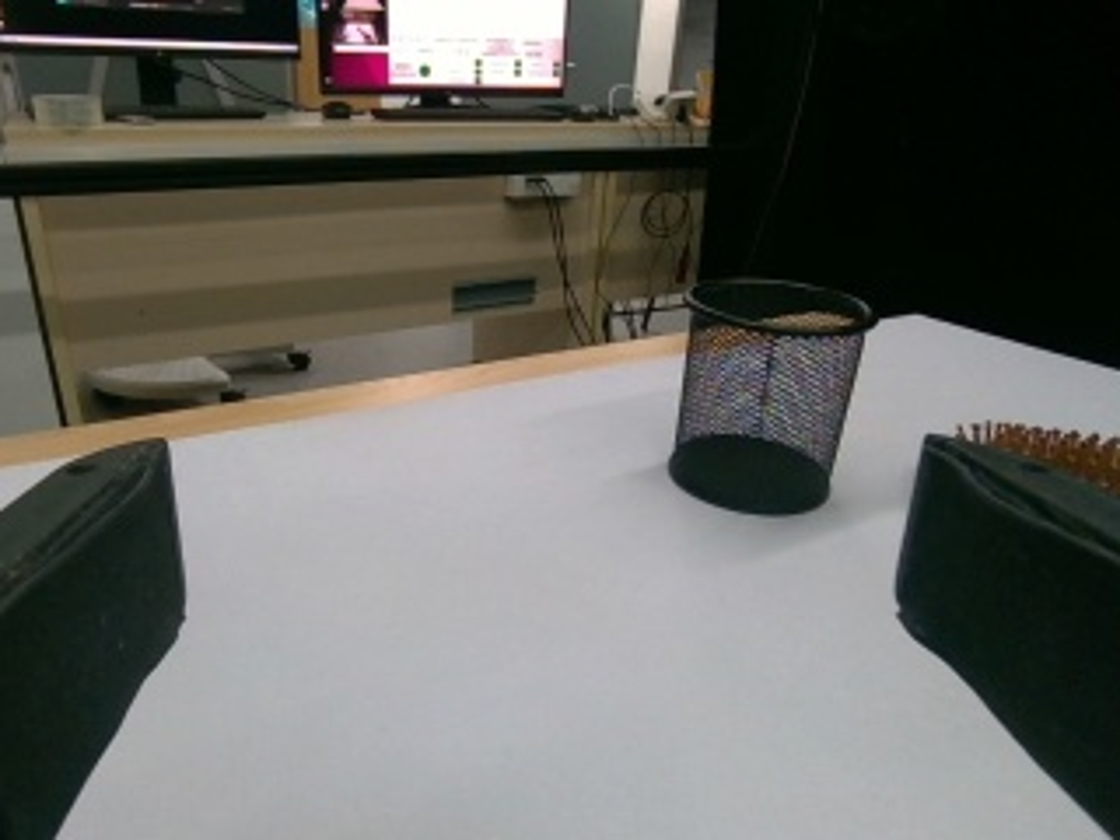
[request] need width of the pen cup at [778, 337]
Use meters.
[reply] 0.075 meters
